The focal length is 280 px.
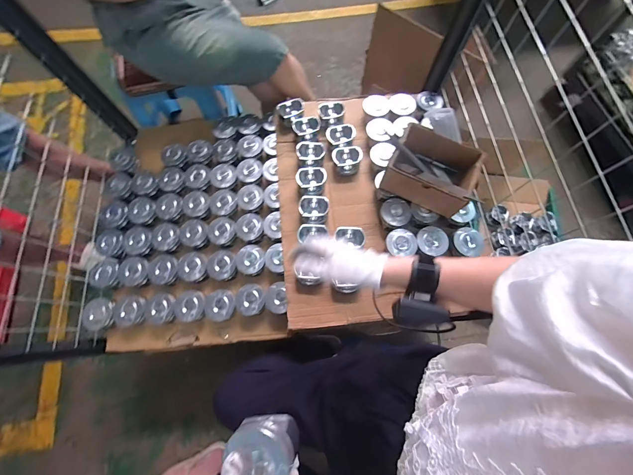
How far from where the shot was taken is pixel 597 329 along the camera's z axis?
6.68 inches

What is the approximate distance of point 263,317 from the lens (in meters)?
0.731

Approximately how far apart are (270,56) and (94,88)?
1.553ft

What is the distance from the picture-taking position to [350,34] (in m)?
1.481

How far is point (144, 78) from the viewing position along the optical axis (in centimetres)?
85.9

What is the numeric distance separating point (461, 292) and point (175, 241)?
682 millimetres

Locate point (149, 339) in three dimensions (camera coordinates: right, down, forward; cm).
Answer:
(-43.0, 26.3, 71.7)

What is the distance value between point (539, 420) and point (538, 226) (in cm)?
112.7

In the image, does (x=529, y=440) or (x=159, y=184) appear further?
(x=159, y=184)

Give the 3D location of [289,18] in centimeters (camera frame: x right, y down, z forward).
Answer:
(-14.9, -119.9, 153.0)

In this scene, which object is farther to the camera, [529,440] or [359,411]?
[359,411]

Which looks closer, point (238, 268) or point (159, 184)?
point (238, 268)

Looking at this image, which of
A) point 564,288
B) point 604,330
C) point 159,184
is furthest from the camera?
point 159,184

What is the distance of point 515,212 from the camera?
3.522 ft

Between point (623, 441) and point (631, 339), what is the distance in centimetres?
5.2

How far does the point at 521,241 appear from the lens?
1.028 m

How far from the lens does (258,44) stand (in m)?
0.721

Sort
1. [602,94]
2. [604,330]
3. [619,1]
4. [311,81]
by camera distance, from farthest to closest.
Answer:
[311,81] → [602,94] → [619,1] → [604,330]

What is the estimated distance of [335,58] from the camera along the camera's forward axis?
4.815 feet

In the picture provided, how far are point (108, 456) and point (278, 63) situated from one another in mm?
1367

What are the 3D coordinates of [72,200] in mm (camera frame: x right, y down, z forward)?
(-614, -92, 703)

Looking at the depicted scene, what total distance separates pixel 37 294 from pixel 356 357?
26.56 inches

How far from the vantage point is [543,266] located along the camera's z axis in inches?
10.50
